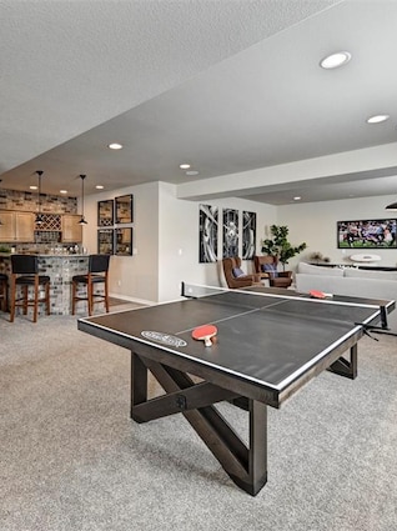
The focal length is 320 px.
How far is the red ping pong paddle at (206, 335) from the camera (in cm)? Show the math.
Edge pixels: (191, 335), (217, 335)
Physical size: about 12.2 cm
Apparent size = 217 - 191 = 26 px
Depth = focal length * physical size / apparent size = 320 * 12.2 / 26 = 150.2 cm
